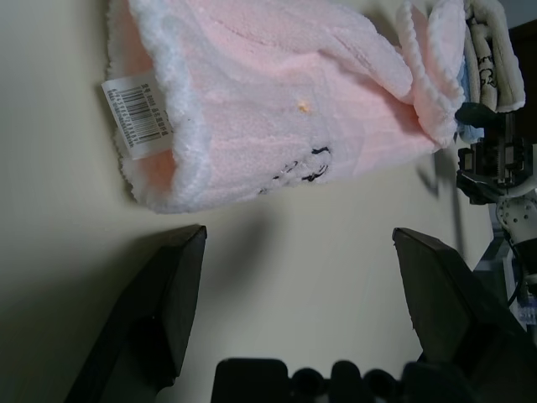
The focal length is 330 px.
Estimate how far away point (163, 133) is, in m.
0.103
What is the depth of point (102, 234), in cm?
10.8
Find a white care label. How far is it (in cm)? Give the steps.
Pixel: (135, 96)
Endpoints: (127, 77), (156, 152)
Apparent span = sqrt((156 - 127)^2 + (152 - 77)^2) = 80 px
Real span ≈ 2.5 cm
Depth = focal length * real span / apparent span = 330 * 2.5 / 80 = 10.3 cm
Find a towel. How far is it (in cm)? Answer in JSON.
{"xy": [497, 75], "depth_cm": 45.5}
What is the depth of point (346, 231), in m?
0.231
